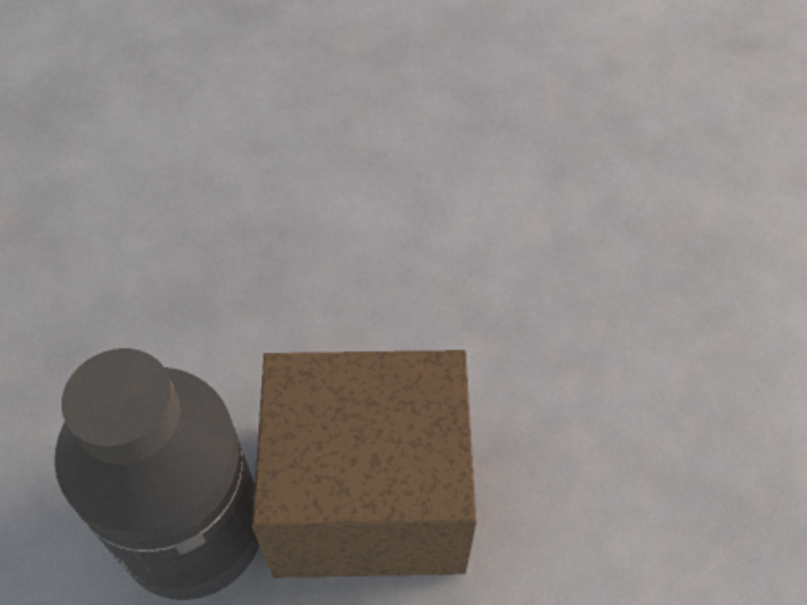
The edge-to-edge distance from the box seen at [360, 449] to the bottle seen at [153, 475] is 0.2 inches.
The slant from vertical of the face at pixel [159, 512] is 33 degrees.
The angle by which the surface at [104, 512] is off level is 57 degrees.
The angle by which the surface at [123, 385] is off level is 0 degrees.
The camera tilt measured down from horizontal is 58 degrees.
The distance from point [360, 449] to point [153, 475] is 2.7 inches.
